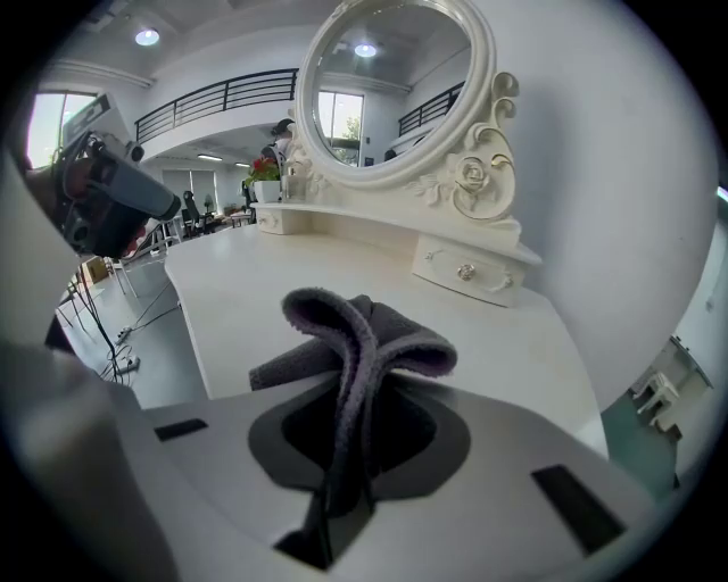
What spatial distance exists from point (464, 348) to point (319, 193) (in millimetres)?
533

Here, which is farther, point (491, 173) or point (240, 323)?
point (491, 173)

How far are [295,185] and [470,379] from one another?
0.521m

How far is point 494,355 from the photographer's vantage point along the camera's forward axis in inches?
5.94

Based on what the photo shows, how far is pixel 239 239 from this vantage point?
1.433 feet

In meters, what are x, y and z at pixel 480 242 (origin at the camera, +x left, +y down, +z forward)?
(-0.158, -0.061, 0.198)

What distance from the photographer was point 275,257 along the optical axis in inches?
13.08

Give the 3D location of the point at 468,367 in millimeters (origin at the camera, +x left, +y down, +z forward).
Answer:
(-102, 77, 141)

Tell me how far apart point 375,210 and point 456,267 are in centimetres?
25.2

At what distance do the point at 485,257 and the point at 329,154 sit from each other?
0.469m

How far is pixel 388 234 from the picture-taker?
40.4 cm

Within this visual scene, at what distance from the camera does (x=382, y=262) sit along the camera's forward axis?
34.0cm

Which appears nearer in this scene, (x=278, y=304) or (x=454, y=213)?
(x=278, y=304)

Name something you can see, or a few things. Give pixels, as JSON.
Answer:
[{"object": "grey cloth", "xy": [361, 324]}]

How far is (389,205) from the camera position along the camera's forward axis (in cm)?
37.4

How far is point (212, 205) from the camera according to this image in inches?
141.82

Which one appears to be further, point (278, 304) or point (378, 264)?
point (378, 264)

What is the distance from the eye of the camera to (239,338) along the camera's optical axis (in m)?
0.155
